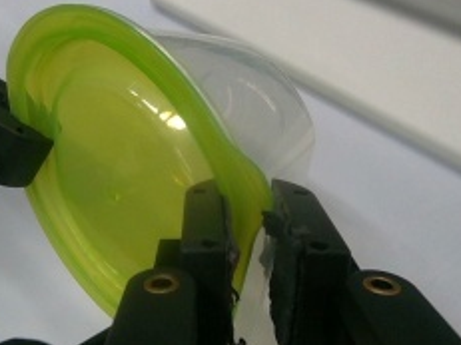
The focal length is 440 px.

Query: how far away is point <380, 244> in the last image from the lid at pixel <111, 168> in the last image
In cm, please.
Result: 13.1 cm.
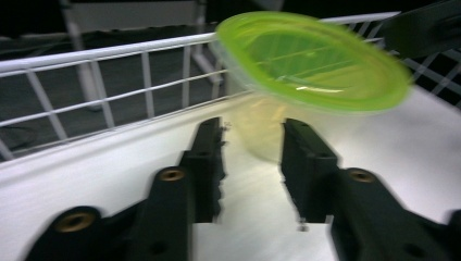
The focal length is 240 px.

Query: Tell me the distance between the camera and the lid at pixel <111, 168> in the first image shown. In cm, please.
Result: 14.0 cm.
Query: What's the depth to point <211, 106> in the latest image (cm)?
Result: 17.5 cm.
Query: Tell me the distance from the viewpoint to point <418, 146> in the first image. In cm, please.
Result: 23.7 cm.
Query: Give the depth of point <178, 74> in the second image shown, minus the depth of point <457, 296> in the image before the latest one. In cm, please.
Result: 147.1 cm.
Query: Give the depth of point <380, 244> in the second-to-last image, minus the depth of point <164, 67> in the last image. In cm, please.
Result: -148.3 cm.
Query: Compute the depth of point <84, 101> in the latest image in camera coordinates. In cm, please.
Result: 131.2 cm.
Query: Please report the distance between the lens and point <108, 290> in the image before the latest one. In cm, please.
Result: 16.5 cm.
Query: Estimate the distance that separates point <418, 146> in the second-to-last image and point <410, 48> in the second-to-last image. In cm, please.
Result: 7.1 cm.
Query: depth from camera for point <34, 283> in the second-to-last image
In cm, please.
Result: 19.6 cm.
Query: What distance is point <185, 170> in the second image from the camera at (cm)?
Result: 7.3 cm.
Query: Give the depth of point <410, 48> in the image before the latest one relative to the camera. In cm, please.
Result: 27.2 cm.
